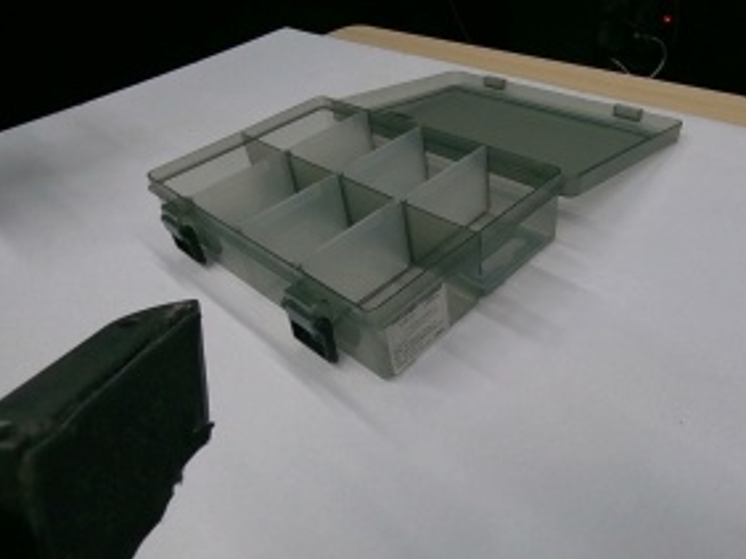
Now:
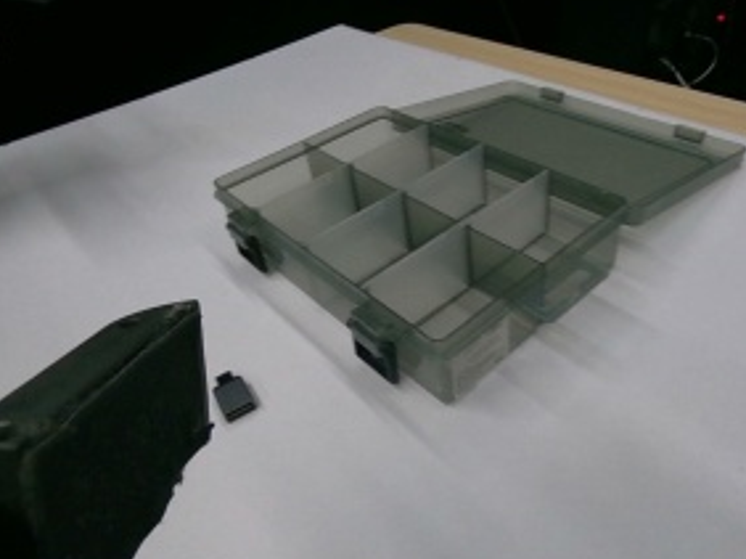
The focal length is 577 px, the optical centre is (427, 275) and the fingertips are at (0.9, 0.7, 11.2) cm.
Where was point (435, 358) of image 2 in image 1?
[370, 331]
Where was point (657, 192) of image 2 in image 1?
[594, 164]
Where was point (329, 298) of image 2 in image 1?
[268, 283]
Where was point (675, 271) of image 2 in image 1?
[617, 240]
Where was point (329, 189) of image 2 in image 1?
[266, 176]
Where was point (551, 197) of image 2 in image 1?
[490, 174]
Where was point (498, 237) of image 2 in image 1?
[434, 211]
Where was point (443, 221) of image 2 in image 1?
[380, 199]
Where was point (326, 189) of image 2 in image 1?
[263, 176]
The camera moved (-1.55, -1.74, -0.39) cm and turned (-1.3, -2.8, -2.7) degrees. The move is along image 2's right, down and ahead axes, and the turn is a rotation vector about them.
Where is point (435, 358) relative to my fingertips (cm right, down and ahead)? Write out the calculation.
Match in image 1: (370, 331)
Lens distortion: small
Corrected for the turn = (370, 331) rotated by (1.3, 2.8, 2.7) degrees = (396, 316)
Shift in y = 316 − 358 = -42 px
Pixels from centre = 316 − 275 = 41 px
Depth = (focal length × move down − pixels from centre × move ahead) ÷ shift = (577 × (-1.74) − 41 × (-0.39)) ÷ (-42) = (-1003.98 − (-15.99)) ÷ (-42) = -987.99 ÷ (-42) = 23.5 cm
Right of the camera = (x − centre x) × depth ÷ focal length = (435 − 427) × 23.5 ÷ 577 = 0.3 cm
Down from the camera = (y − centre y) × depth ÷ focal length = (358 − 275) × 23.5 ÷ 577 = 3.4 cm
From the fingertips = (right, down, depth) − fingertips = (0.3, 3.4, 23.5) − (0.9, 0.7, 11.2) = (-0.6, 2.7, 12.3) cm
Between the fingers? no
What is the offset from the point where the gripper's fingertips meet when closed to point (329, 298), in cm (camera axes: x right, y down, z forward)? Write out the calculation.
Match in image 1: (268, 283)
Lens distortion: small
Corrected for the turn = (268, 283) rotated by (1.3, 2.8, 2.7) degrees = (298, 263)
Shift in y = 263 − 298 = -35 px
Pixels from centre = 263 − 275 = -12 px
Depth = (focal length × move down − pixels from centre × move ahead) ÷ shift = (577 × (-1.74) − (-12) × (-0.39)) ÷ (-35) = (-1003.98 − 4.68) ÷ (-35) = -1008.66 ÷ (-35) = 28.8 cm
Right of the camera = (x − centre x) × depth ÷ focal length = (329 − 427) × 28.8 ÷ 577 = -4.9 cm
Down from the camera = (y − centre y) × depth ÷ focal length = (298 − 275) × 28.8 ÷ 577 = 1.1 cm
From the fingertips = (right, down, depth) − fingertips = (-4.9, 1.1, 28.8) − (0.9, 0.7, 11.2) = (-5.8, 0.4, 17.6) cm
Between the fingers? no
